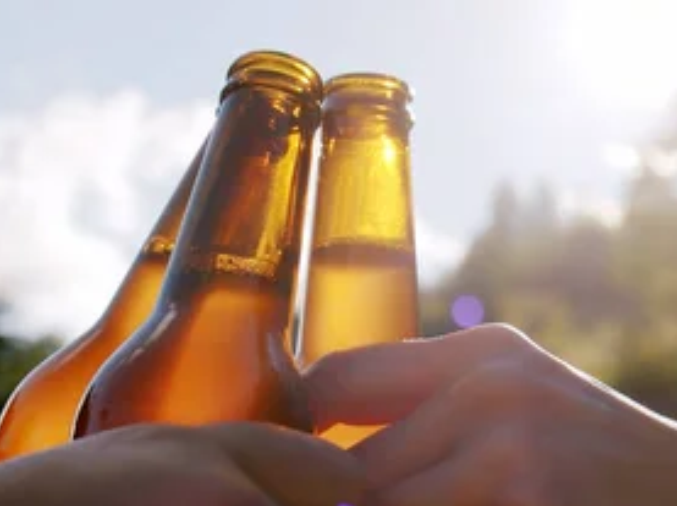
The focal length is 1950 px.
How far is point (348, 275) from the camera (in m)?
0.576
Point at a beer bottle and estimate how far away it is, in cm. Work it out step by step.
Pixel: (228, 272)
Edge pixels: (179, 419), (292, 57)
Size in pixels = √((292 − 179)² + (419 − 57)²) = 379 px
Actual size ≈ 10.2 cm
Distance = focal length × actual size / size in pixels = 1950 × 10.2 / 379 = 52.5 cm
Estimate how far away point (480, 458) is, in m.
0.499
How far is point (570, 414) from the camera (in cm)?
52.0
